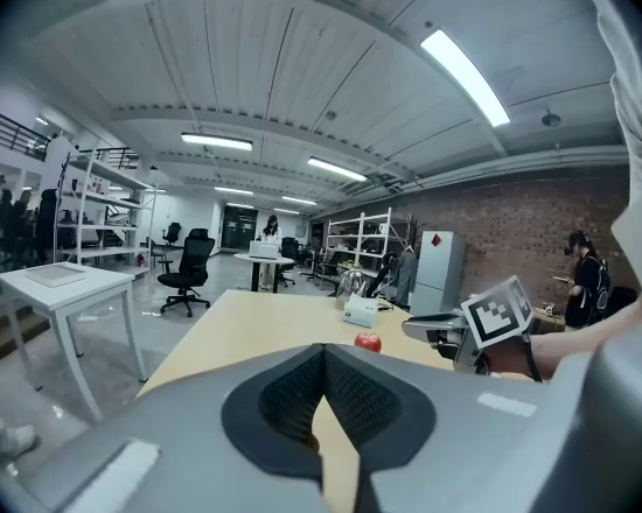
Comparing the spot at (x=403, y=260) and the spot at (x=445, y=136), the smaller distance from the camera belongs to the spot at (x=445, y=136).
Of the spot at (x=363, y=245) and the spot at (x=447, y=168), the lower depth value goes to the spot at (x=447, y=168).
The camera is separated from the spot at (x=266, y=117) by 2.20 m.
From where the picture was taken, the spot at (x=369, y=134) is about 2.42 m away.
